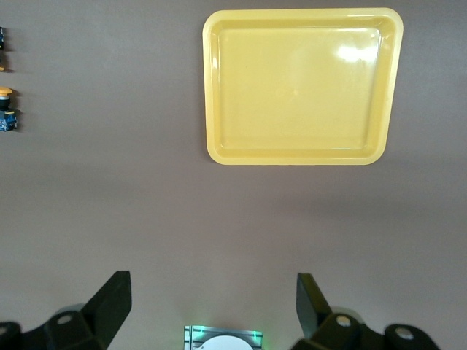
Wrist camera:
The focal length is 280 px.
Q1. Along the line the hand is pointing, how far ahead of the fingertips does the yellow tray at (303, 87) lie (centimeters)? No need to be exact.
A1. approx. 38 centimeters

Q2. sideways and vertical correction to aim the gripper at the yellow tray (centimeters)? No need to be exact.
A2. right by 14 centimeters and up by 18 centimeters

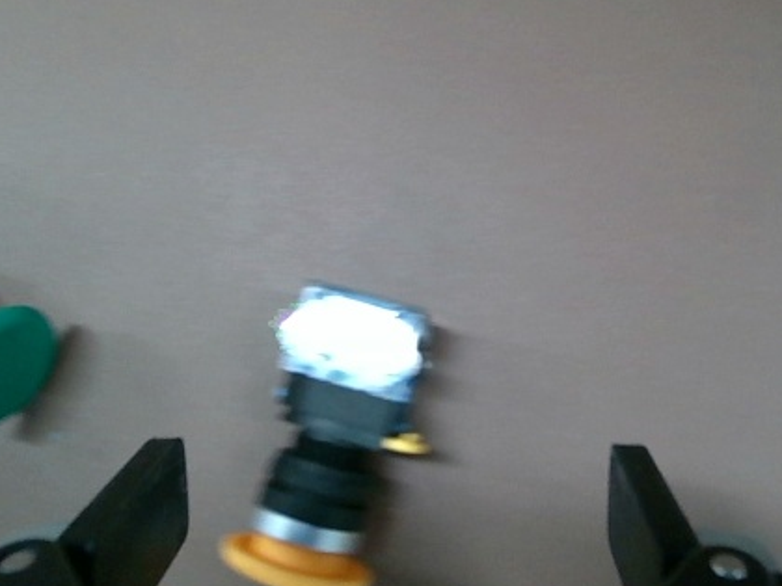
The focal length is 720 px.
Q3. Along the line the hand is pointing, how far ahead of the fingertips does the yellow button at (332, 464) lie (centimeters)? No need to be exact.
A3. approx. 2 centimeters

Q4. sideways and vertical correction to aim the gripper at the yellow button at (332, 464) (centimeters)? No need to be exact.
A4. left by 2 centimeters and down by 1 centimeter

